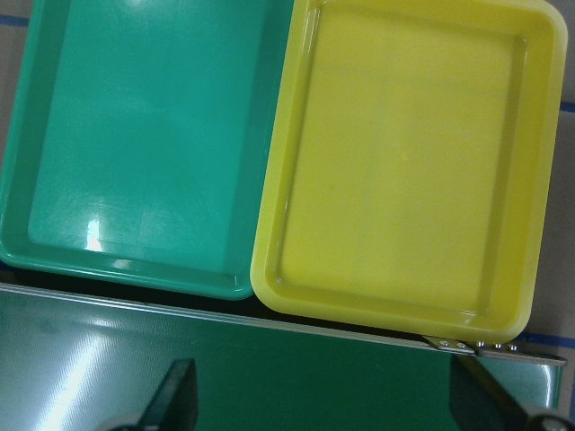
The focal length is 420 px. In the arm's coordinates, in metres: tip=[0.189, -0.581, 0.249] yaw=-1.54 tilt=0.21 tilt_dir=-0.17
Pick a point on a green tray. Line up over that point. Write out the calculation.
Green tray: at (135, 135)
Where the gripper would land: (294, 302)
Error right in the picture ≈ -0.148 m
Error up in the picture ≈ 0.163 m
Picture right, in the arm's axes = (cos(yaw), sin(yaw)) = (cos(-1.54), sin(-1.54)) = (0.031, -1.000)
Picture up, in the arm's axes = (-sin(yaw), cos(yaw)) = (1.000, 0.031)
Move = error right × picture right + error up × picture up = -0.148 × (0.031, -1.000) + 0.163 × (1.000, 0.031) = (0.158, 0.153) m
Goal = tip + move = (0.189, -0.581) + (0.158, 0.153) = (0.347, -0.428) m
Distance to move = √(0.158² + 0.153²) = 0.220 m
Already lined up (within 0.02 m)? 0.220 ≥ 0.02, so no
